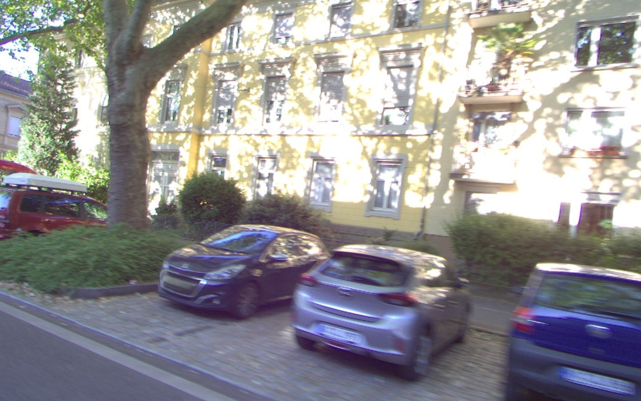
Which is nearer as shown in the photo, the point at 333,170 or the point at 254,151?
the point at 333,170

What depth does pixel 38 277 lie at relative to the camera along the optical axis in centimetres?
705

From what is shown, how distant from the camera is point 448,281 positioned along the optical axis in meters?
6.06

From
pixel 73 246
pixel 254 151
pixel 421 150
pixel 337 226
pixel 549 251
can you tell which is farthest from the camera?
pixel 254 151

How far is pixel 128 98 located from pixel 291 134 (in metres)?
11.5

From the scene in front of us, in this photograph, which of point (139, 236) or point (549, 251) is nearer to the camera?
point (139, 236)

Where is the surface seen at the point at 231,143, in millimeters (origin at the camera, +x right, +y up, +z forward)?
(-4579, 2807, 21824)

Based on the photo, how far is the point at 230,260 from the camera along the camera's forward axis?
6.77 m

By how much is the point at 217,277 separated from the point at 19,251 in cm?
421

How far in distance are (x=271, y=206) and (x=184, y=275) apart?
10263 millimetres

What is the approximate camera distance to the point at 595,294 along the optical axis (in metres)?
4.27

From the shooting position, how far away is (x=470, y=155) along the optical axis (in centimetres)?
1609

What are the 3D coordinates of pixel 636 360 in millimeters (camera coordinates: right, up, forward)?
(2900, -1408, 3886)

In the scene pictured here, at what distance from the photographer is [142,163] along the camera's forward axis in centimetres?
919

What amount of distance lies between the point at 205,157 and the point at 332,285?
1902cm

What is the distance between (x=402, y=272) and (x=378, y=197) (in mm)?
13361

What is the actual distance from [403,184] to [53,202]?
12.1 metres

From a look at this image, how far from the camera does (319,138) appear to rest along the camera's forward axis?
19.4m

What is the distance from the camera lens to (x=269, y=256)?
7403 mm

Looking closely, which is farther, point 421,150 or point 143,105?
point 421,150

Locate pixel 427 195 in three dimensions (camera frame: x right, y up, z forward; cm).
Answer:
(416, 17, 1667)

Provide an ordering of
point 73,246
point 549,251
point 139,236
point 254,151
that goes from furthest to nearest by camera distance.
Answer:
point 254,151, point 549,251, point 139,236, point 73,246

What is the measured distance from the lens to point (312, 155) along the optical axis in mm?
19442
